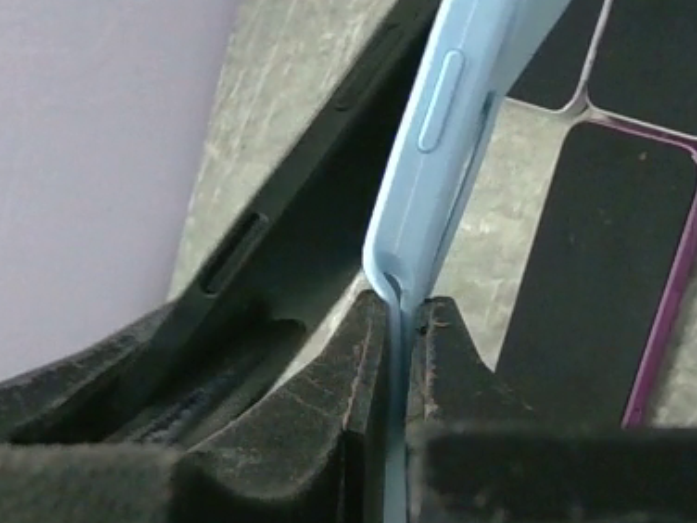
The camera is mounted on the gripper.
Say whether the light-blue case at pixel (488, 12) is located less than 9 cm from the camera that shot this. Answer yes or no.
no

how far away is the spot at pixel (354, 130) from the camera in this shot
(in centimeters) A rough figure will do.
Somewhere near 14 cm.

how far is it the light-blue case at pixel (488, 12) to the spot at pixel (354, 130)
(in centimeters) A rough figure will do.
They're about 3 cm apart.

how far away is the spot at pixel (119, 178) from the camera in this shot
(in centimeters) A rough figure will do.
The depth is 72 cm.

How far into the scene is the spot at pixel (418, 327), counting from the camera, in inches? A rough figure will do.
I'd estimate 5 in.

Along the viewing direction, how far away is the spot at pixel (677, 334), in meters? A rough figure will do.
About 0.25 m from the camera.

